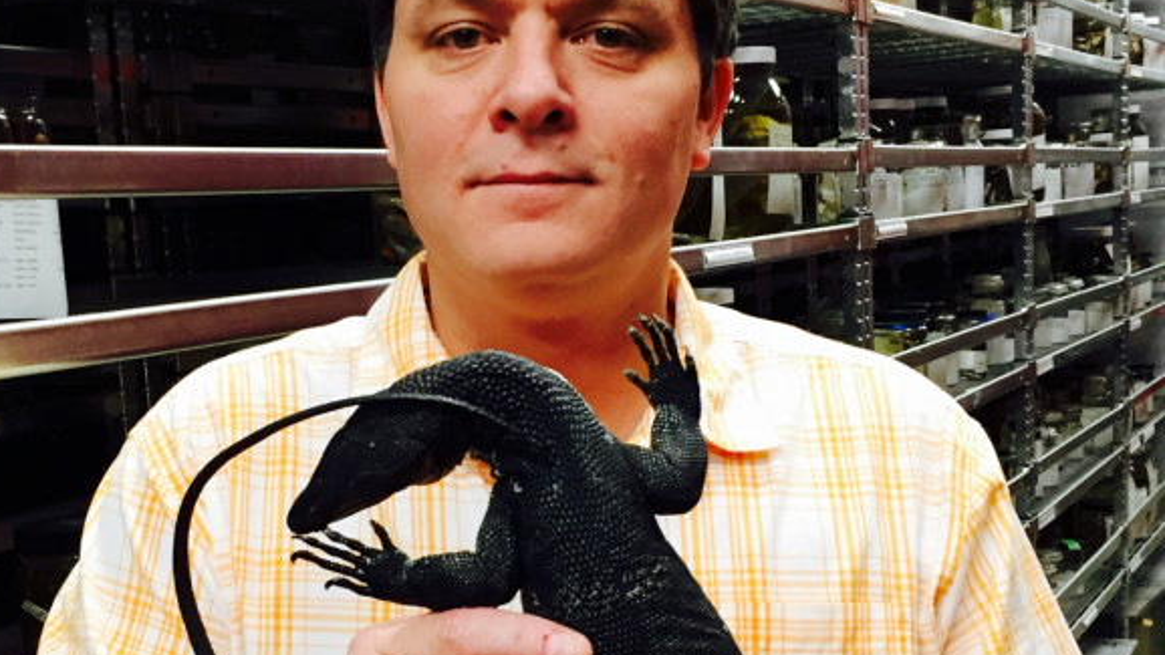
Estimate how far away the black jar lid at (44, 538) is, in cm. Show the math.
Opposite edges: (14, 538), (81, 534)
Actual size: about 7.3 cm
Apparent size = sqrt((81 - 14)^2 + (538 - 534)^2) = 67 px
Focal length: about 1440 px
Distance from the camera = focal length * actual size / apparent size = 1440 * 7.3 / 67 = 156.9 cm
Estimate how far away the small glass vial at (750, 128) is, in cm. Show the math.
Opposite edges: (756, 46), (756, 234)
Actual size: about 33.2 cm
Apparent size = 234 - 46 = 188 px
Distance from the camera = focal length * actual size / apparent size = 1440 * 33.2 / 188 = 254.3 cm
